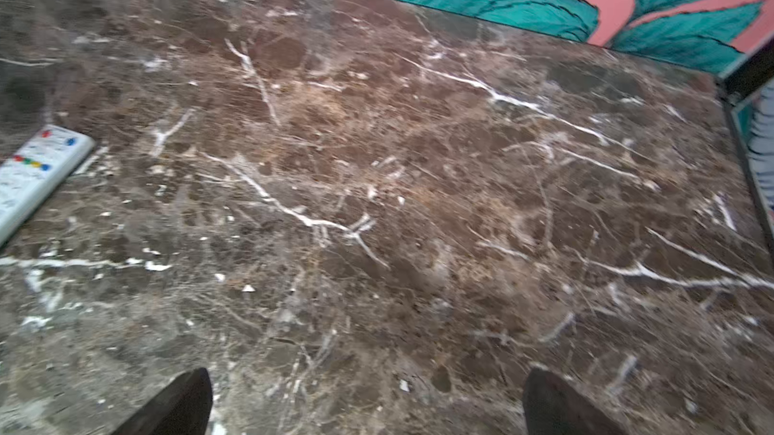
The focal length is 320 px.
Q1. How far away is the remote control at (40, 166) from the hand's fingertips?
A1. Roughly 39.2 centimeters.

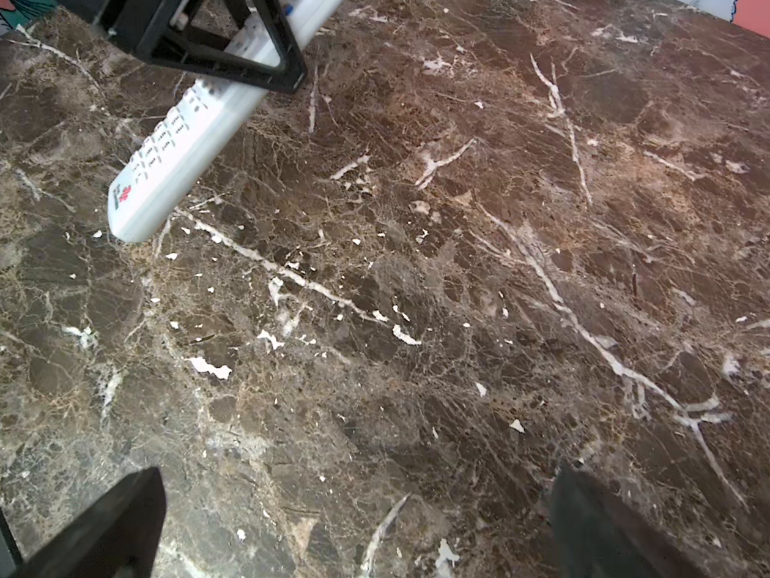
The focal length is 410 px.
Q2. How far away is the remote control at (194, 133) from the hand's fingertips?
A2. Roughly 17.5 centimeters.

